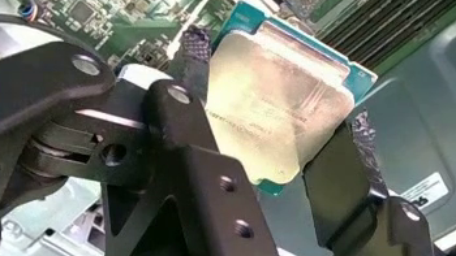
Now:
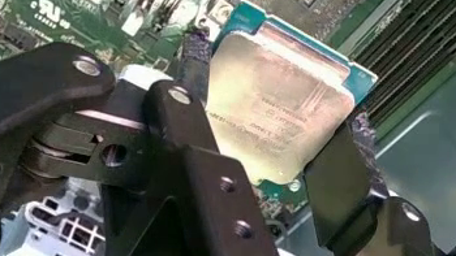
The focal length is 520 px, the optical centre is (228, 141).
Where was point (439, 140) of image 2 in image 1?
[399, 100]
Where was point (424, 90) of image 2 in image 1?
[391, 60]
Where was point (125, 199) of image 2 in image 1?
on the gripper
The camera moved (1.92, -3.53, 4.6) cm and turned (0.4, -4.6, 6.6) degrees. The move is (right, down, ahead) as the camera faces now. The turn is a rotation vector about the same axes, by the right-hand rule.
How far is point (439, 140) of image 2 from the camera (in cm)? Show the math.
Match in image 1: (399, 100)
Lens distortion: small
Corrected for the turn = (399, 100) rotated by (-0.4, 4.6, -6.6) degrees = (440, 80)
Parallax in y = 80 - 140 = -60 px
Pixels from centre = 80 - 141 = -61 px
Depth = (focal length * move down - pixels from centre * move ahead) / parallax = (520 * (-3.53) - (-61) * 4.6) / (-60) = (-1835.6 - (-280.6)) / (-60) = -1555 / (-60) = 25.9 cm
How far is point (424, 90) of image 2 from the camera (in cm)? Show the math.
Match in image 1: (391, 60)
Lens distortion: small
Corrected for the turn = (391, 60) rotated by (-0.4, 4.6, -6.6) degrees = (427, 40)
Parallax in y = 40 - 90 = -50 px
Pixels from centre = 40 - 141 = -101 px
Depth = (focal length * move down - pixels from centre * move ahead) / parallax = (520 * (-3.53) - (-101) * 4.6) / (-50) = (-1835.6 - (-464.6)) / (-50) = -1371 / (-50) = 27.4 cm
